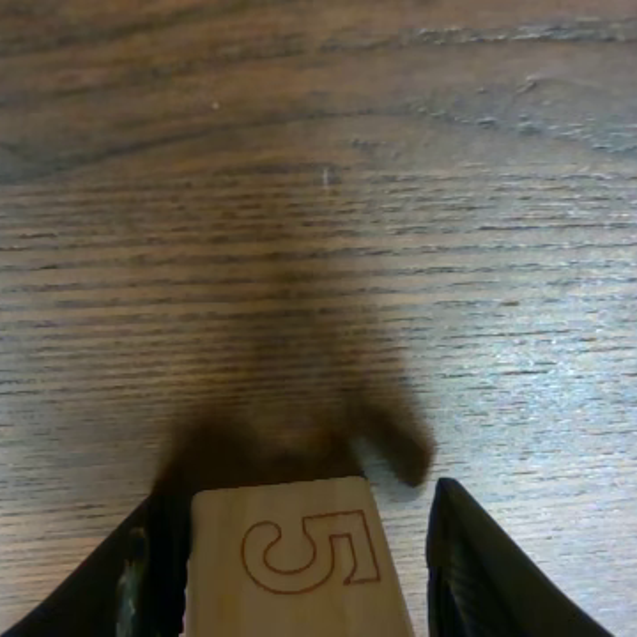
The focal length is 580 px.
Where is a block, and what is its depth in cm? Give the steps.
Pixel: (291, 575)
Edge pixels: (191, 557), (390, 557)
Apparent span = 390 - 191 = 199 px
Real span ~ 2.9 cm
Depth = focal length * real span / apparent span = 580 * 2.9 / 199 = 8.5 cm
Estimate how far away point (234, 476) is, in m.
0.094
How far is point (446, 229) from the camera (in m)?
0.073
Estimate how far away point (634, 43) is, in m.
0.063
